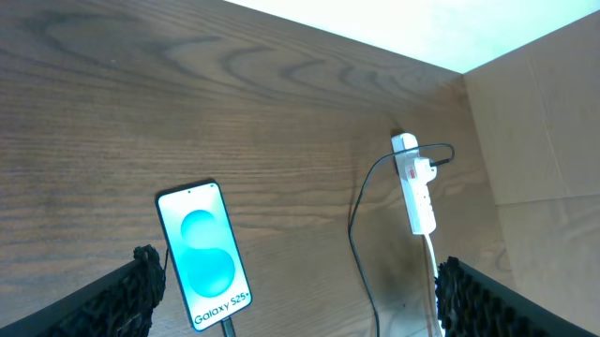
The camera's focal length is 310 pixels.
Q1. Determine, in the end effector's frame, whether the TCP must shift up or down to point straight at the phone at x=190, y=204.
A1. Move down.

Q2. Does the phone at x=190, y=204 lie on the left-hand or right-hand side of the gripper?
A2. I'm going with left.

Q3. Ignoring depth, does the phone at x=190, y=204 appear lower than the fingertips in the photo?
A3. No.

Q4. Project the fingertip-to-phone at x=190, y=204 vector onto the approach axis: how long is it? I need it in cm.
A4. Around 22.7 centimetres to go.

